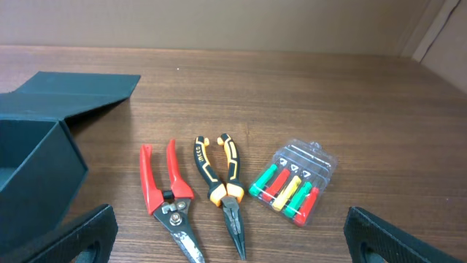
> From the orange-and-black pliers seen at (x=171, y=212), in which camera directions and by how much does the screwdriver case seen at (x=287, y=187) lie? Left/right, up/down, forward/back please.
Options: left by 0.13 m, up by 0.02 m, forward by 0.03 m | right by 0.13 m, up by 0.02 m, forward by 0.03 m
right by 0.13 m, up by 0.02 m, forward by 0.03 m
> Is the screwdriver case seen at (x=287, y=187) too wide to fit between gripper fingers opened all the way to 0.04 m?
Options: Yes | No
Yes
